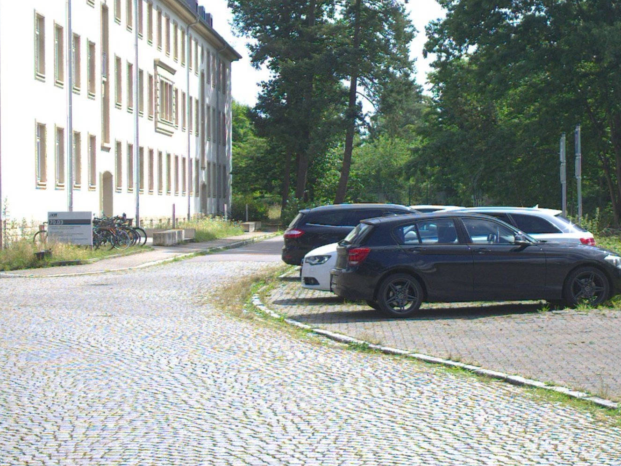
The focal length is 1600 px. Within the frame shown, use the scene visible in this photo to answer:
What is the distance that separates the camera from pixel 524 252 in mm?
22522

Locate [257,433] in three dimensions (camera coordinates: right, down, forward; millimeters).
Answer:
(-355, 1338, 10757)

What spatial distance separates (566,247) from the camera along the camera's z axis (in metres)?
22.5

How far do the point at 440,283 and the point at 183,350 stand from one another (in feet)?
21.1

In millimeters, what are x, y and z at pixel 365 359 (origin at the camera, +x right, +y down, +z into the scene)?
(558, 1271, 16185)

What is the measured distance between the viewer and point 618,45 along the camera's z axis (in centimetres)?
6392

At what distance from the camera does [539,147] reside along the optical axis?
6642cm

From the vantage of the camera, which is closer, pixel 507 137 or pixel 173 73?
pixel 507 137

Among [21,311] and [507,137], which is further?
[507,137]

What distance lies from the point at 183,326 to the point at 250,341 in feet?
7.39

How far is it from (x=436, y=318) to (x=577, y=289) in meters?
2.16

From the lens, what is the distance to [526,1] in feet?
226

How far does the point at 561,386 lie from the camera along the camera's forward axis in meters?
14.3

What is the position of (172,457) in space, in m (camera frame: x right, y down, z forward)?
(-0.84, 1.35, 9.72)

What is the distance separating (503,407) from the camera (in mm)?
12323

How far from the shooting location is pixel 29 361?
15946mm

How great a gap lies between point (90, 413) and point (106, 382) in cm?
228

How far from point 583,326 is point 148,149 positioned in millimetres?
51813

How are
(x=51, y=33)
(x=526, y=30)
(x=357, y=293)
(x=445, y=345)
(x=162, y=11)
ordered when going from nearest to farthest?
(x=445, y=345)
(x=357, y=293)
(x=51, y=33)
(x=526, y=30)
(x=162, y=11)

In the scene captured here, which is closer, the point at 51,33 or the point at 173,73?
the point at 51,33

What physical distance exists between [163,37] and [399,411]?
6459 cm

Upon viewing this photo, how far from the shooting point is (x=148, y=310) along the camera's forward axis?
23268 mm

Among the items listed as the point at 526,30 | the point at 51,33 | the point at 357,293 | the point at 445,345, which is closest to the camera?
the point at 445,345
